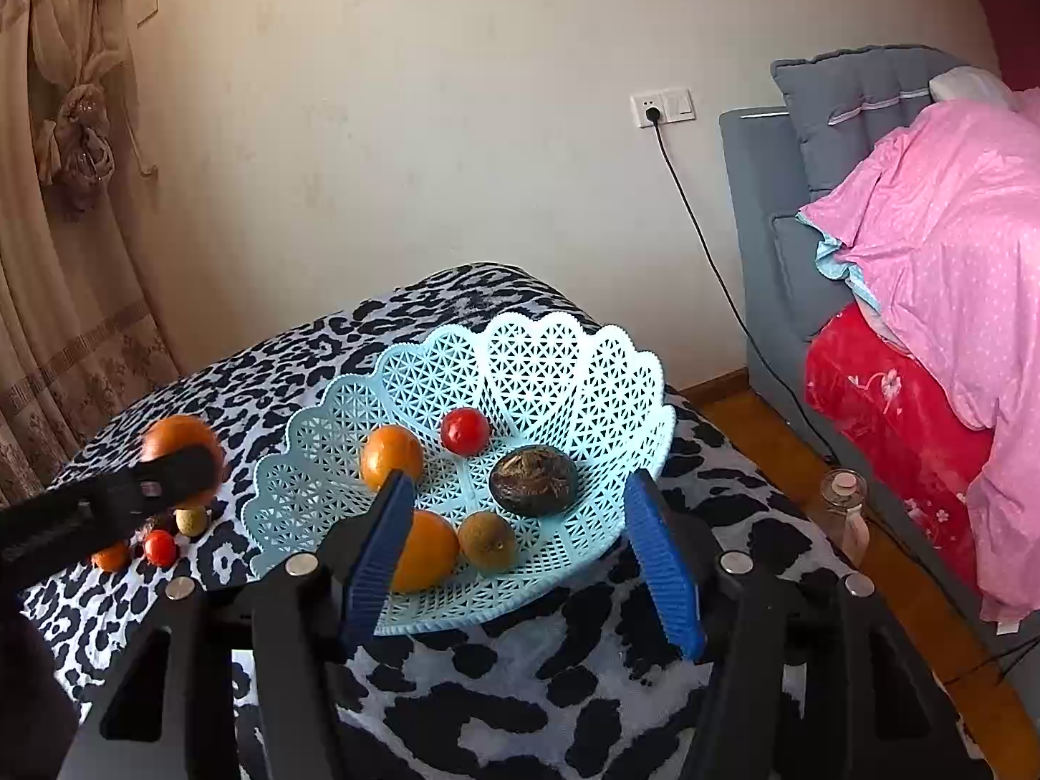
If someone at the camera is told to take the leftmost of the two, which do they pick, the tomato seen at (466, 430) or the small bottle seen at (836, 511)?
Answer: the tomato
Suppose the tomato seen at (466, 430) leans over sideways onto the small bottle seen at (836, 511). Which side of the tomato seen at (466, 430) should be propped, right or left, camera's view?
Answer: right
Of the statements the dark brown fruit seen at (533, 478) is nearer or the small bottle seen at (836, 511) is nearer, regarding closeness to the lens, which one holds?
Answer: the dark brown fruit is nearer
